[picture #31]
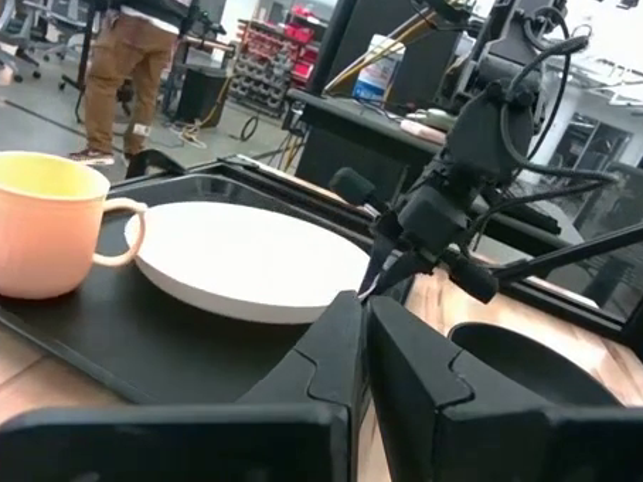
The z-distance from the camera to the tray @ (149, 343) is 36cm.
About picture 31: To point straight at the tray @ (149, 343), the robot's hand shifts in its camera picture down.
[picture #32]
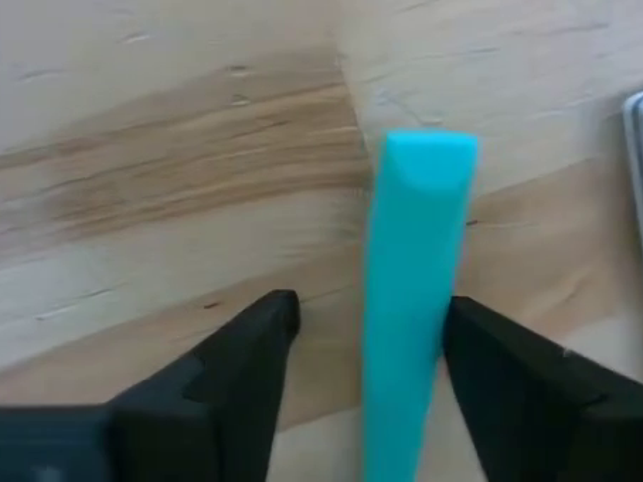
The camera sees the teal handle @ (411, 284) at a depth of 10cm.
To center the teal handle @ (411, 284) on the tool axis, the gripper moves 1cm right and 1cm up.
